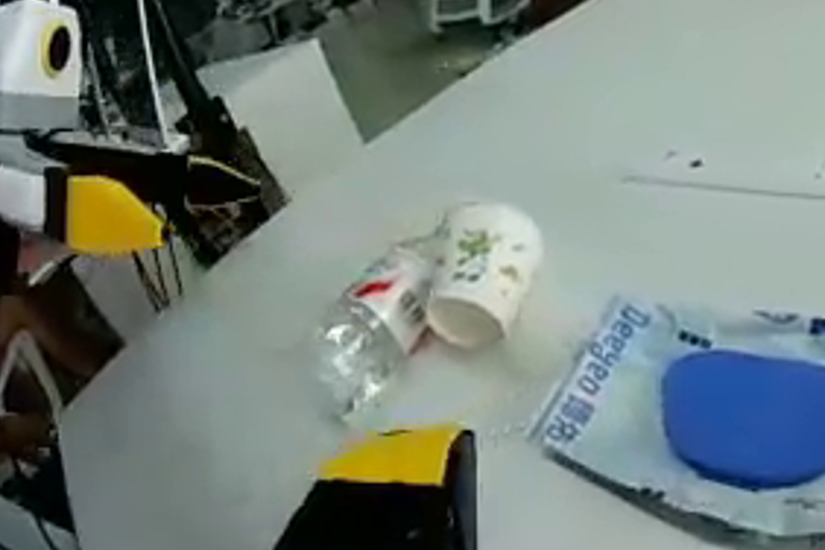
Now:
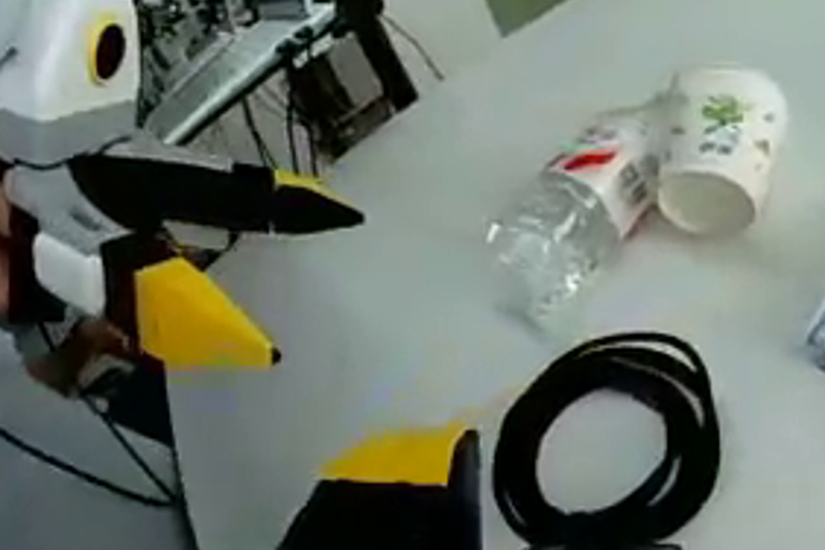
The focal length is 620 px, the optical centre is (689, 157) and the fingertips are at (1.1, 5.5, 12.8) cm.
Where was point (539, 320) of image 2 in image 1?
[346, 420]
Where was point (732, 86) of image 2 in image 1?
[486, 221]
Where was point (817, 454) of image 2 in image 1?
[548, 531]
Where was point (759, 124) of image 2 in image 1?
[506, 253]
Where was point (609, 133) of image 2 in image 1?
[392, 263]
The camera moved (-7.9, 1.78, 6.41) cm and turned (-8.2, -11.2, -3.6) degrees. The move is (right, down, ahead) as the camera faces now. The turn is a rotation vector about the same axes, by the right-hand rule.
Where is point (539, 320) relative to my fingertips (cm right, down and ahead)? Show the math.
In image 1: (346, 420)
Lens distortion: too large to triangulate
Depth by eye ≈ 32.0 cm
Right of the camera ≈ -8.1 cm
Down from the camera ≈ 8.8 cm
Offset = (right, down, depth) - fingertips = (-8.1, 8.8, 32.0) - (1.1, 5.5, 12.8) = (-9.2, 3.3, 19.2) cm
Between the fingers? no
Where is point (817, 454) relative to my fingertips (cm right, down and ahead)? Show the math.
In image 1: (548, 531)
Lens distortion: too large to triangulate
Depth by eye ≈ 21.8 cm
Right of the camera ≈ 5.0 cm
Down from the camera ≈ 11.6 cm
Offset = (right, down, depth) - fingertips = (5.0, 11.6, 21.8) - (1.1, 5.5, 12.8) = (3.9, 6.1, 9.0) cm
Between the fingers? no
